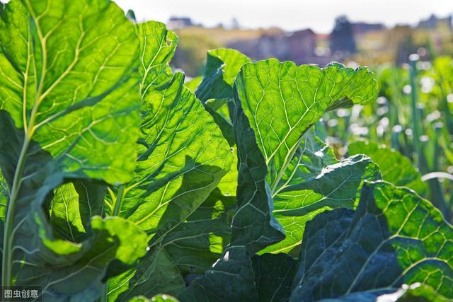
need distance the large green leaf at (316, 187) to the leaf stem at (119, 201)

0.34 m

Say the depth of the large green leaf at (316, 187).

1.38 m

